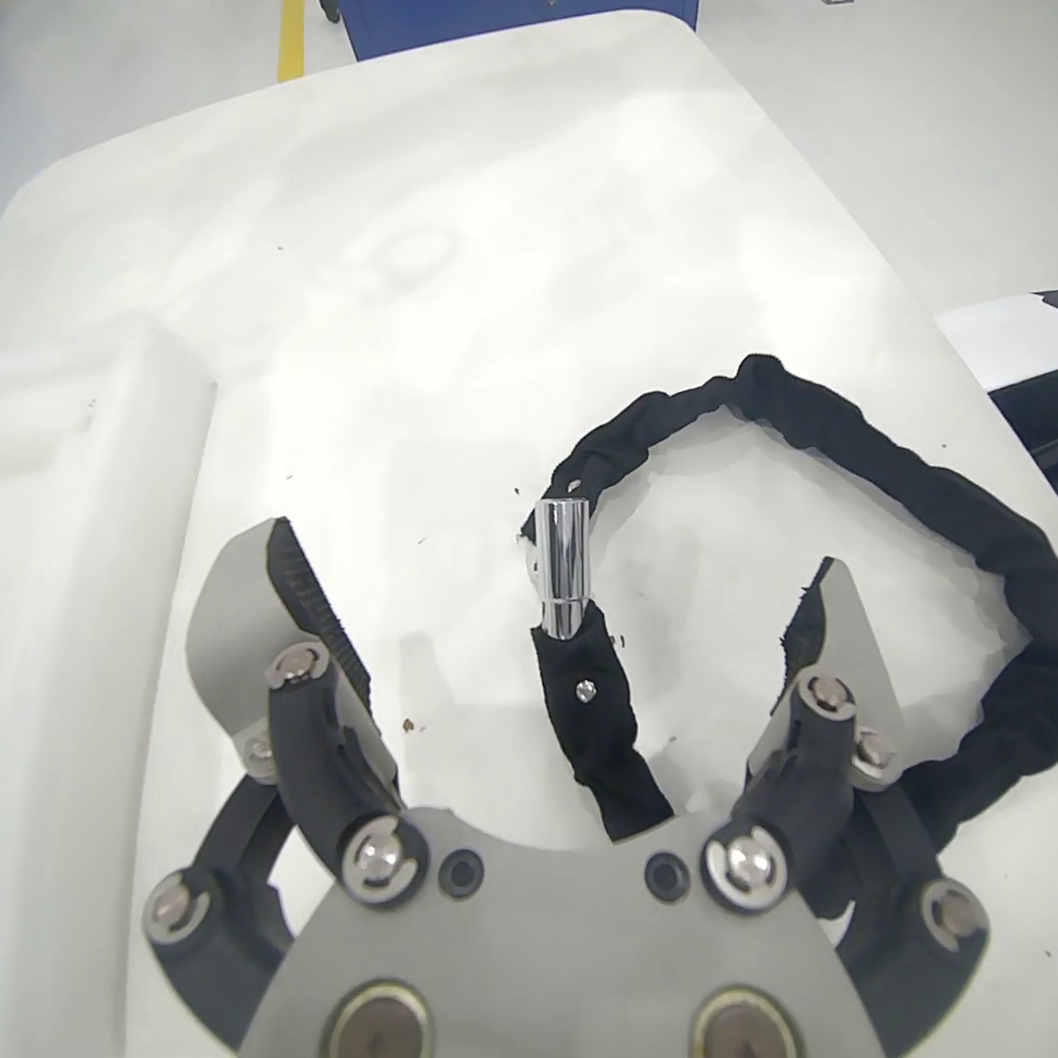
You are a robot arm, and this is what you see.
Please, the length of the lock cylinder in inches? Leave out the unit.
Answer: 1.9
width of the lock cylinder in inches? Leave out the unit.
Answer: 0.7
How far from the sleeve at (x=961, y=518) is the lock cylinder at (x=560, y=577) in inches? Leave out the unit.
Answer: 6.1
